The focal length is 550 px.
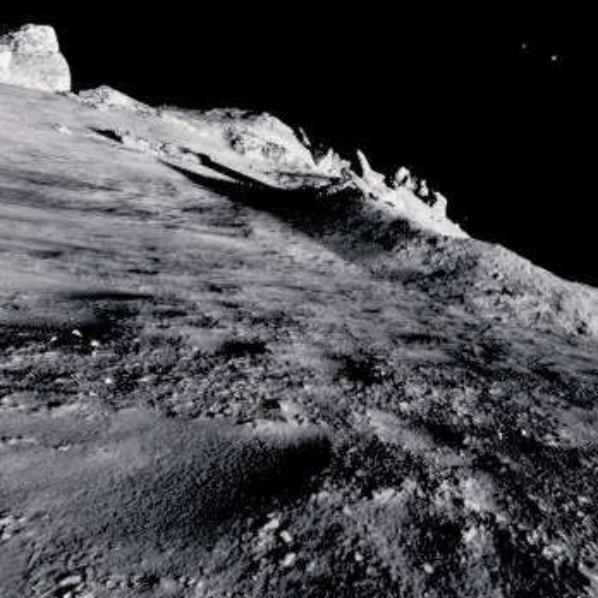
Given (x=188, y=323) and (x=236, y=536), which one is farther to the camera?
(x=188, y=323)

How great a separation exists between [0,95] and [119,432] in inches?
1627

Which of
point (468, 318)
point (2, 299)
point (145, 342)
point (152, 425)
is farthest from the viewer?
point (468, 318)

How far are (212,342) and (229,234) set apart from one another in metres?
16.6

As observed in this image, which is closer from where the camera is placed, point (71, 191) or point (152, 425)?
point (152, 425)

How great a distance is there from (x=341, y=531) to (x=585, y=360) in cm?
905

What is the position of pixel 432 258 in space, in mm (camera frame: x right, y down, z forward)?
(5628, -1624, 22331)

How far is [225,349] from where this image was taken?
4621mm

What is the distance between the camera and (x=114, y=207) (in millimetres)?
20745

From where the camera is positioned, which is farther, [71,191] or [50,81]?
[50,81]

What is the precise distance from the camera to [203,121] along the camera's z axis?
172 ft

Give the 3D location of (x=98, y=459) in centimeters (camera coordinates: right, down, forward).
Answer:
(-79, 67, 237)

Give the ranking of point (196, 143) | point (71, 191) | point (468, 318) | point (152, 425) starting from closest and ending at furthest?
point (152, 425) → point (468, 318) → point (71, 191) → point (196, 143)

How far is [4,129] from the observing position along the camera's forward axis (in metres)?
29.9

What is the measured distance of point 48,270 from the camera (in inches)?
262

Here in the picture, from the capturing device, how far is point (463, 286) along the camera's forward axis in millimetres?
18945

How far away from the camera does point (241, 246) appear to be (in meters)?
18.0

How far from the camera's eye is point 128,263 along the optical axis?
912 cm

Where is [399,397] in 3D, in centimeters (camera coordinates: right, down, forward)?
(80, 78, 416)

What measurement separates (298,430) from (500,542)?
1255mm

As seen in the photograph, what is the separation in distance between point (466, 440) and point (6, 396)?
2575 mm

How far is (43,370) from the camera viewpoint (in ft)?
11.1

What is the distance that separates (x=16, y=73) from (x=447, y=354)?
48998 millimetres
